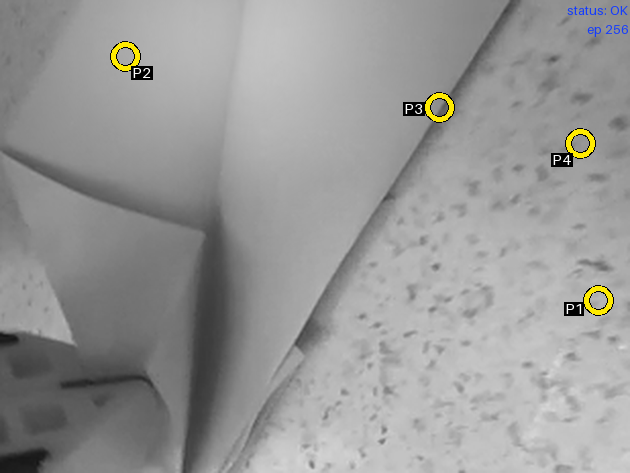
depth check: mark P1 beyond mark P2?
No.

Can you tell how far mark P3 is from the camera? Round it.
0.15 m.

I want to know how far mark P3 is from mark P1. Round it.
0.05 m.

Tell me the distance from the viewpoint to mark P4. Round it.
0.13 m.

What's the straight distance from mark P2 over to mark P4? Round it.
0.09 m.

